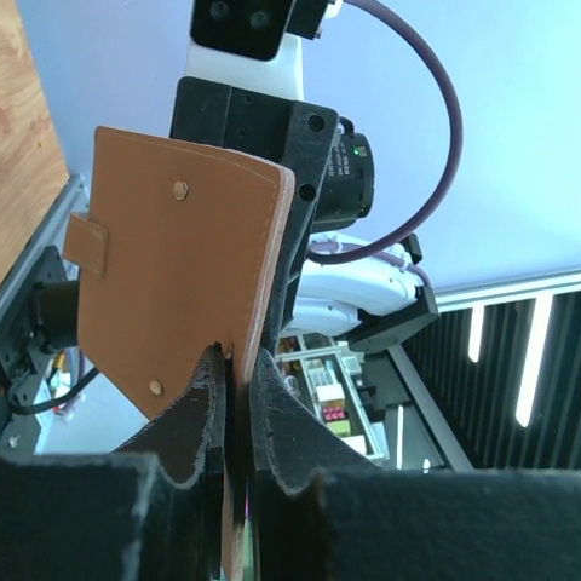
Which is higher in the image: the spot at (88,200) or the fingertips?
the spot at (88,200)

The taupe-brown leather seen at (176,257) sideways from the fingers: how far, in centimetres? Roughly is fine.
left: 2

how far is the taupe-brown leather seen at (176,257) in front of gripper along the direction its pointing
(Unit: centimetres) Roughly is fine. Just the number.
2

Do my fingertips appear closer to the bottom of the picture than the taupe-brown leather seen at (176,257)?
yes

